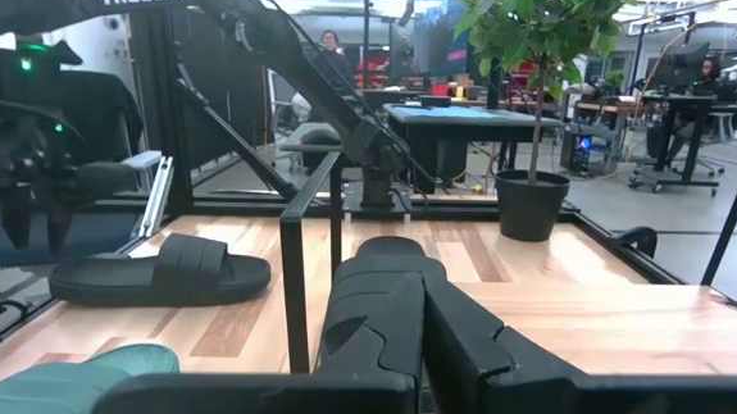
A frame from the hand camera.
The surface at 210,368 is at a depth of 36.9 centimeters.
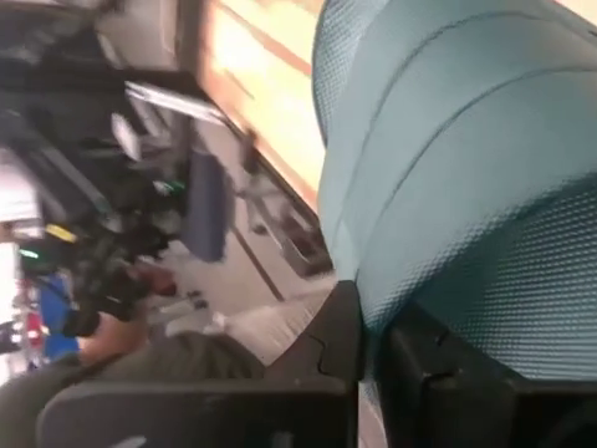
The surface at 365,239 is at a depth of 10.3 centimeters.
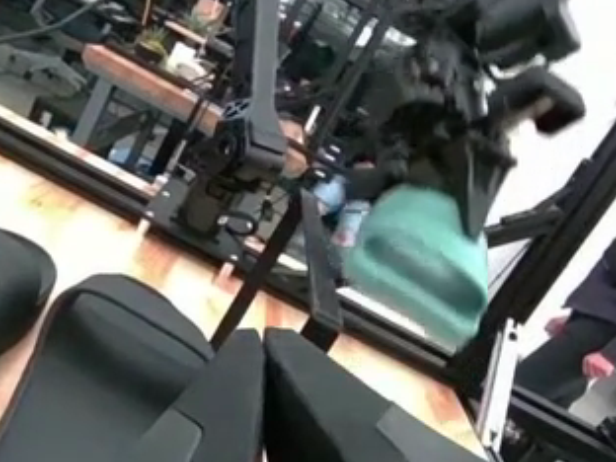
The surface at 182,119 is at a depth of 206.2 centimeters.
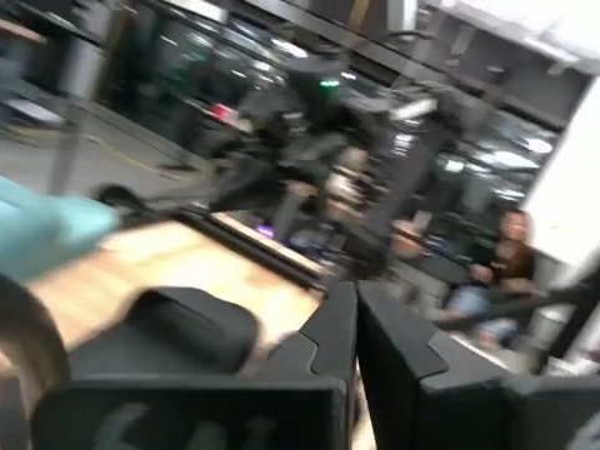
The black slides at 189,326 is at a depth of 33.1 centimeters.
